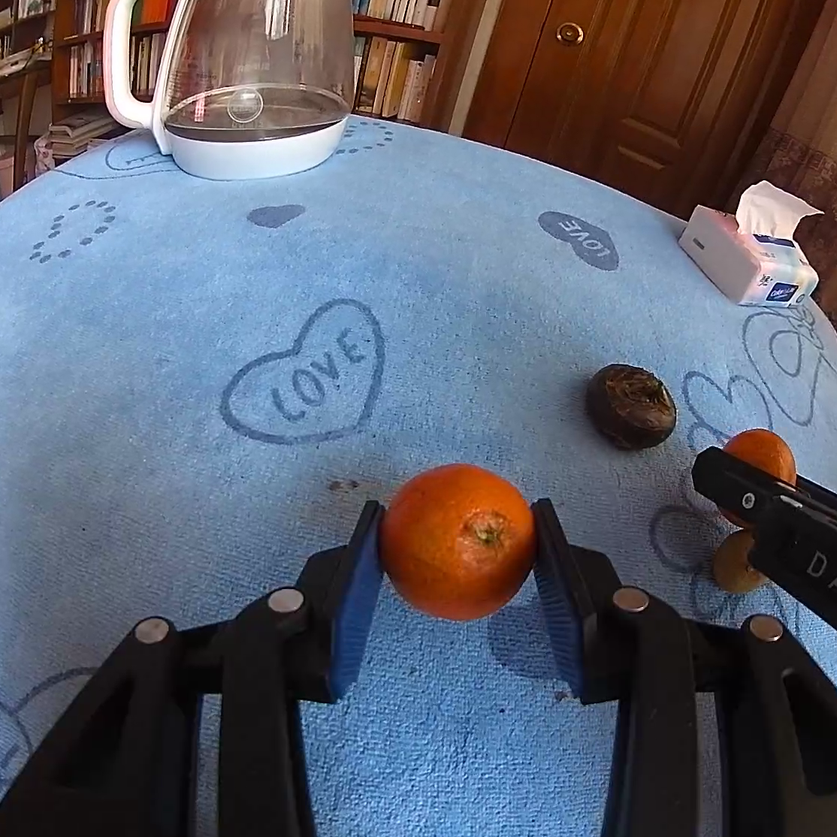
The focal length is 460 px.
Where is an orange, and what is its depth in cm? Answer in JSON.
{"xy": [456, 530], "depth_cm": 9.8}
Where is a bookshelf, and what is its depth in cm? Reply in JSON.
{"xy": [448, 45], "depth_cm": 88.3}
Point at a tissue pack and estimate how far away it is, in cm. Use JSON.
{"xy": [753, 269], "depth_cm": 31.0}
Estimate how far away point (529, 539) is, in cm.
10.5
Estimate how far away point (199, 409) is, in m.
0.15
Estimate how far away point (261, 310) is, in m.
0.19
